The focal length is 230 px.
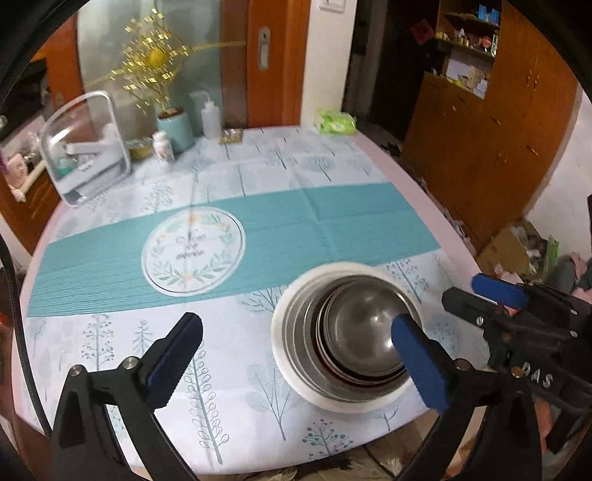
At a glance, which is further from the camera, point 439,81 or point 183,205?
point 439,81

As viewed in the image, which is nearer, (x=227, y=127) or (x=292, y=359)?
(x=292, y=359)

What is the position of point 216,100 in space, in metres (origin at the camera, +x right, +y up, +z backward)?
(-0.273, 0.530, -0.637)

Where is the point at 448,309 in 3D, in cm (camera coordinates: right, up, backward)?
(11.2, -4.2, -13.3)

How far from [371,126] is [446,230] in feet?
9.880

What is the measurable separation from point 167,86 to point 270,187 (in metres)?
0.542

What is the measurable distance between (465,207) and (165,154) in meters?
1.979

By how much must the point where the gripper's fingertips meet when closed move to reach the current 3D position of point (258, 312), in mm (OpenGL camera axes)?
(-51, -54, -189)

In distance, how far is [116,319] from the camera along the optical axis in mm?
281

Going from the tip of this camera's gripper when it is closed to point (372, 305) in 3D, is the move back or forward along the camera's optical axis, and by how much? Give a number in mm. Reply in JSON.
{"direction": "forward", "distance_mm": 114}

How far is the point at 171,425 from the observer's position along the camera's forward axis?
200mm

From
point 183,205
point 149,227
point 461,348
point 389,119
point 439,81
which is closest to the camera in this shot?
point 461,348

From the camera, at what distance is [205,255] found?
0.374m

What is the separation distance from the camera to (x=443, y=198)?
166.2cm

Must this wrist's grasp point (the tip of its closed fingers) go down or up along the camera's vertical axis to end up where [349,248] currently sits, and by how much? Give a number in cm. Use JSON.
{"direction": "up", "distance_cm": 3.9}

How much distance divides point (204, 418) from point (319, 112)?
35.47 inches

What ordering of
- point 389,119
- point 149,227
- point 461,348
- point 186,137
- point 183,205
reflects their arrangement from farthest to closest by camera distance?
point 389,119, point 186,137, point 183,205, point 149,227, point 461,348

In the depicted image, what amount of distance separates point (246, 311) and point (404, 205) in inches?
16.86

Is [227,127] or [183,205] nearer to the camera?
[183,205]

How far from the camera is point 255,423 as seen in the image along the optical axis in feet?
0.726

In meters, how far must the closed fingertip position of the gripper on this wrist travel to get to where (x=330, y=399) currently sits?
0.182

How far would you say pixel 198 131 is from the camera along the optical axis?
0.662m

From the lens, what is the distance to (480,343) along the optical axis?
286 millimetres

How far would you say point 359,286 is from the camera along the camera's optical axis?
0.249 meters

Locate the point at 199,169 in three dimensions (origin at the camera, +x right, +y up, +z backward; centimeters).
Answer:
(-25.2, 21.7, -54.1)

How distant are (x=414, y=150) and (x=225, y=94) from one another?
6.316 feet

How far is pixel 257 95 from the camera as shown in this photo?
0.642 metres
